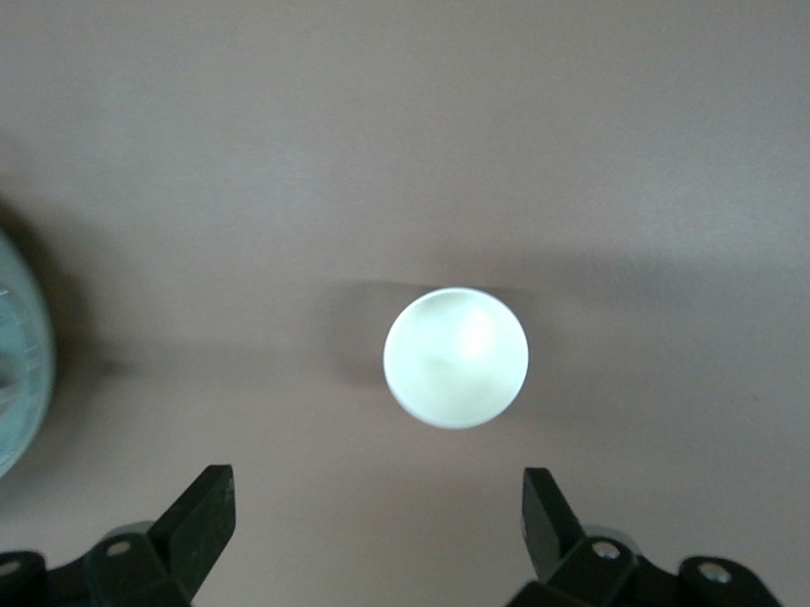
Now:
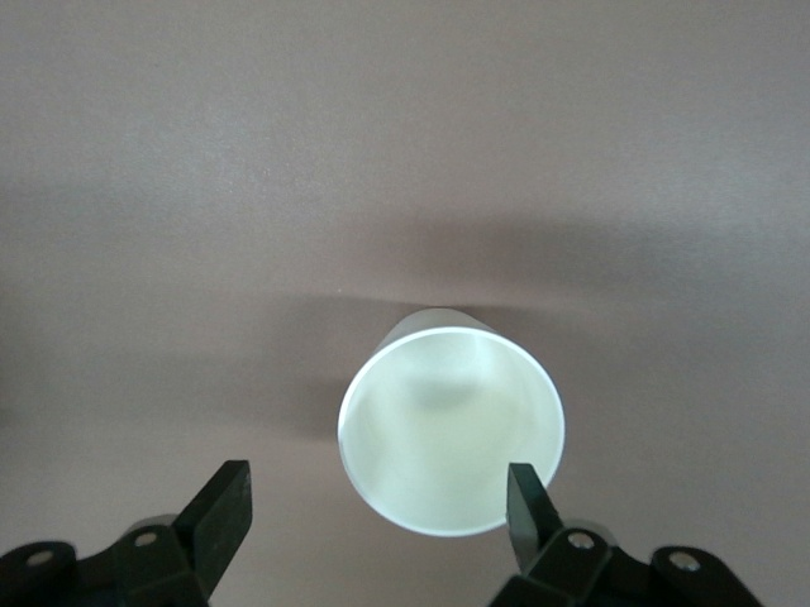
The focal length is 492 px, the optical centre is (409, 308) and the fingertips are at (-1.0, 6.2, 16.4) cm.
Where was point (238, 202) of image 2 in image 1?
[307, 215]
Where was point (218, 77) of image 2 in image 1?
[295, 130]
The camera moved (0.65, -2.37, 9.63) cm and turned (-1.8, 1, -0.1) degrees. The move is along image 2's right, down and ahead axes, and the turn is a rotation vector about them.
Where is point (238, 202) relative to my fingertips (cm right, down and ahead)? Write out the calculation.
Same point in image 1: (307, 215)
Lens distortion: small
With the camera's turn undone = (307, 215) rotated by (1.8, -1, 0.1) degrees = (297, 198)
Parallax in x = 297 - 238 = 59 px
Pixels from centre = 297 - 409 = -112 px
Depth = (focal length · move right - pixels from centre · move ahead) / parallax = (492 · 0.65 - (-112) · 9.63) / 59 = (319.8 - (-1078.56)) / 59 = 1398.36 / 59 = 23.7 cm
Right of the camera = (x - centre x) · depth / focal length = (238 - 409) · 23.7 / 492 = -8.2 cm
Down from the camera = (y - centre y) · depth / focal length = (202 - 308) · 23.7 / 492 = -5.1 cm
From the fingertips = (right, down, depth) - fingertips = (-8.2, -5.1, 23.7) - (-1.0, 6.2, 16.4) = (-7.2, -11.3, 7.3) cm
Between the fingers? no
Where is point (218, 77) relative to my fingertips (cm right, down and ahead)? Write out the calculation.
Same point in image 1: (295, 130)
Lens distortion: small
With the camera's turn undone = (295, 130) rotated by (1.8, -1, 0.1) degrees = (285, 111)
Parallax in x = 285 - 218 = 67 px
Pixels from centre = 285 - 409 = -124 px
Depth = (focal length · move right - pixels from centre · move ahead) / parallax = (492 · 0.65 - (-124) · 9.63) / 67 = (319.8 - (-1194.12)) / 67 = 1513.92 / 67 = 22.6 cm
Right of the camera ≈ -8.8 cm
Down from the camera ≈ -10.7 cm
From the fingertips = (right, down, depth) - fingertips = (-8.8, -10.7, 22.6) - (-1.0, 6.2, 16.4) = (-7.8, -16.9, 6.2) cm
Between the fingers? no
